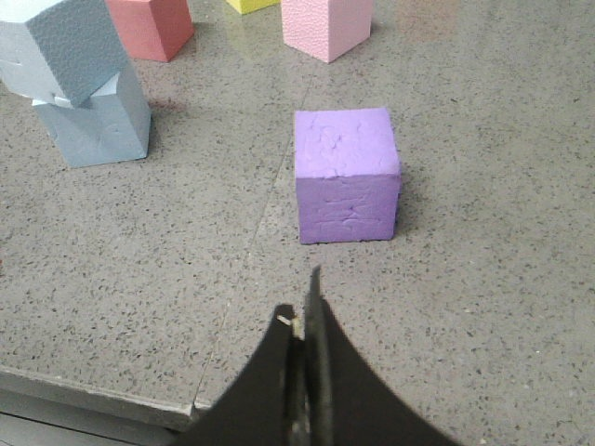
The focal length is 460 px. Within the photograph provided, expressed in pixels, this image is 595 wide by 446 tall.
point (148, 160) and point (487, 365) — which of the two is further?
point (148, 160)

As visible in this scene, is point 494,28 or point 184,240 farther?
point 494,28

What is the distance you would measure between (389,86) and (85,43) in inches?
9.39

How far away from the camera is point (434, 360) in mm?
237

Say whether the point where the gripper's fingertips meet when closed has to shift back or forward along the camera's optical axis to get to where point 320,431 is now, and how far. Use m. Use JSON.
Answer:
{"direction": "back", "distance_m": 0.045}

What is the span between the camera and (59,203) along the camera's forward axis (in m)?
0.33

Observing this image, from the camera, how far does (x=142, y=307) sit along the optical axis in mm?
270

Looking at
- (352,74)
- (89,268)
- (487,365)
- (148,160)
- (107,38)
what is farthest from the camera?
(352,74)

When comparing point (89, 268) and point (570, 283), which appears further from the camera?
point (89, 268)

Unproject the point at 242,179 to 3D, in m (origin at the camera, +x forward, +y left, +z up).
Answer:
(0.335, 0.038, 0.024)

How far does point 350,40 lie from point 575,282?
0.29m

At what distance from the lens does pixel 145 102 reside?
1.244 ft

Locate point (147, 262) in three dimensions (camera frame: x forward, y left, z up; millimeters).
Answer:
(291, 93, -32)

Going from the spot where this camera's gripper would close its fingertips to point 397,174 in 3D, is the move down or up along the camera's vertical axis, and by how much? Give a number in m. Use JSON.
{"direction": "up", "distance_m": 0.052}

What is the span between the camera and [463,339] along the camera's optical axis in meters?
0.24

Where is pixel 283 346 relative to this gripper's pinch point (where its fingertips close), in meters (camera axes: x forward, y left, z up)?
(-0.026, 0.005, 0.006)

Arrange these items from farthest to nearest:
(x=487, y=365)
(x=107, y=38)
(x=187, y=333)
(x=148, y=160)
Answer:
(x=148, y=160) → (x=107, y=38) → (x=187, y=333) → (x=487, y=365)

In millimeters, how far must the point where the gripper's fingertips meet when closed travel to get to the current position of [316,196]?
148

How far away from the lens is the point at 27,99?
1.392 ft

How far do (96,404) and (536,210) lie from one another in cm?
28.6

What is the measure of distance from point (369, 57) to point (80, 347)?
340 mm

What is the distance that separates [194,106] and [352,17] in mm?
165

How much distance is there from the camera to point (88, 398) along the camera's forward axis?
244mm

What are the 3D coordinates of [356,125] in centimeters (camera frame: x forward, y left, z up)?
(27.4, -3.7, 5.2)

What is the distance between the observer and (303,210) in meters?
0.27

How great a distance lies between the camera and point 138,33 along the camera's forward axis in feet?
1.43

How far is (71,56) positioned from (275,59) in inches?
7.83
